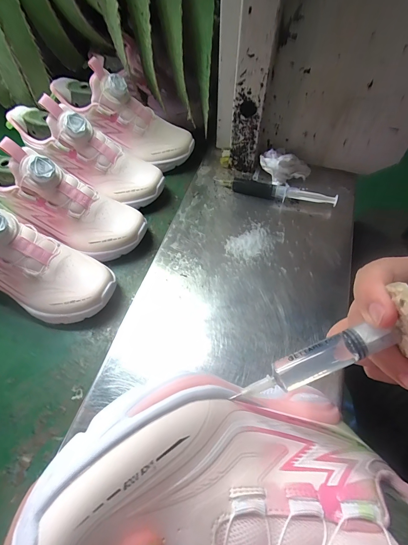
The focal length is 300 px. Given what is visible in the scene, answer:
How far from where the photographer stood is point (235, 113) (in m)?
0.391

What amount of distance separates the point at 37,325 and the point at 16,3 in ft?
1.432

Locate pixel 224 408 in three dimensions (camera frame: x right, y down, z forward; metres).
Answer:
(0.011, 0.072, 0.158)

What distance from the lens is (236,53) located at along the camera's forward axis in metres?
0.341

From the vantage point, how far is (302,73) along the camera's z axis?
363 mm

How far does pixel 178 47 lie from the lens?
386 mm

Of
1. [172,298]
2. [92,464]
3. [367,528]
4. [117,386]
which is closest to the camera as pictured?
[92,464]

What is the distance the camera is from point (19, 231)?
32.7 cm

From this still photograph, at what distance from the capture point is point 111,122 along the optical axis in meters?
0.457

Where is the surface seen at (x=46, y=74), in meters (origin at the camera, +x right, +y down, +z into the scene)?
(-0.255, -0.320, 0.482)

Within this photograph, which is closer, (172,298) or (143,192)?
(172,298)

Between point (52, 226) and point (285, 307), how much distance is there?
31.2 centimetres

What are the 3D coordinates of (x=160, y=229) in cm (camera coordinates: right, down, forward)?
(-6.4, -6.3, 44.0)

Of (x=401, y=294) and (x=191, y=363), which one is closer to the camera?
(x=401, y=294)

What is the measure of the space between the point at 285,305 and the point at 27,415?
0.985ft

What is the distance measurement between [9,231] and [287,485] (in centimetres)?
33.4

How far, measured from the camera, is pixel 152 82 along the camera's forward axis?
0.440 meters

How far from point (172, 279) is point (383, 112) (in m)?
0.332

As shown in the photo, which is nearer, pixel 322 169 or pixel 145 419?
pixel 145 419

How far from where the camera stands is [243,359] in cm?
30.9

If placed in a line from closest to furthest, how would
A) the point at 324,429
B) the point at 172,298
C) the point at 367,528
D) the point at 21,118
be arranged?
the point at 367,528 < the point at 324,429 < the point at 172,298 < the point at 21,118

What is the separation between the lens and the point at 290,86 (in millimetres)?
379

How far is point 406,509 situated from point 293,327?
172 mm
